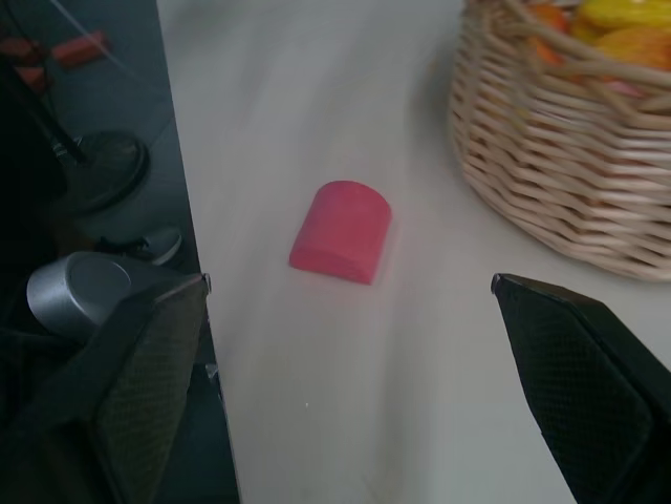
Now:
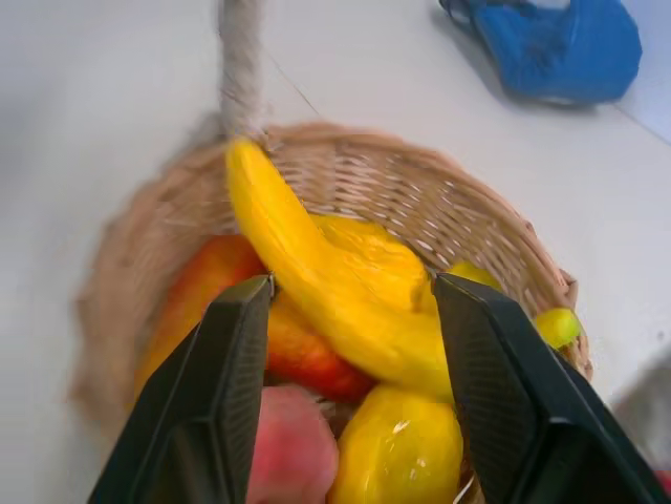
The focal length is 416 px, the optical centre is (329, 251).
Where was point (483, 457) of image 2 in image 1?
on the gripper
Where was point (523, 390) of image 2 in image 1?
on the gripper
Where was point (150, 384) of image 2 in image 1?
on the gripper
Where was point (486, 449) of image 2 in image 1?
on the gripper
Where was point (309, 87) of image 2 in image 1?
out of view
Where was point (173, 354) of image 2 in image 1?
on the gripper
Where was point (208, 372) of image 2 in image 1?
on the gripper
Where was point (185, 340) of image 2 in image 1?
on the gripper
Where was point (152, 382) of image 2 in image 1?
on the gripper
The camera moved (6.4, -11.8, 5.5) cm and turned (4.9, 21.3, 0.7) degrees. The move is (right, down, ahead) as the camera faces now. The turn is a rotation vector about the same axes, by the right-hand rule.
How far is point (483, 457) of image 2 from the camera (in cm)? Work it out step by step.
In image 1: it moves with the camera, so can't triangulate
Depth ≈ 7.3 cm
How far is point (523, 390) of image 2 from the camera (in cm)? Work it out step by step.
In image 1: it moves with the camera, so can't triangulate
Depth ≈ 6.0 cm
